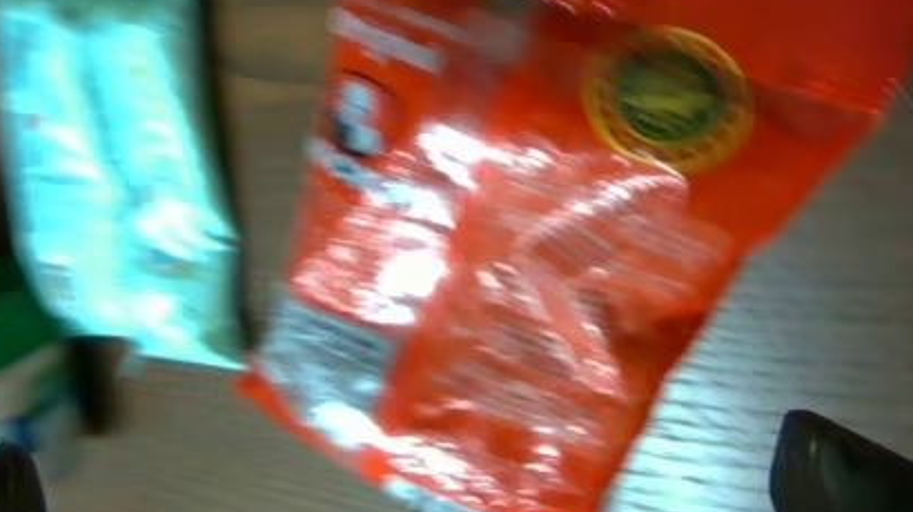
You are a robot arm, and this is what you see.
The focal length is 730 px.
Is less or more of the packet at (125,239) found on the photo's right half than on its left half? Format: JSON
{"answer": "less"}

If the gripper's shell got scuffed by the packet at (125,239), which side, left or right in the camera's view, would the scuff most likely be on? Format: JSON
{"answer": "left"}

Is the red snack bag at (622,63) neither right of the centre nor in the exact middle of the photo? Format: JSON
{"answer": "no"}

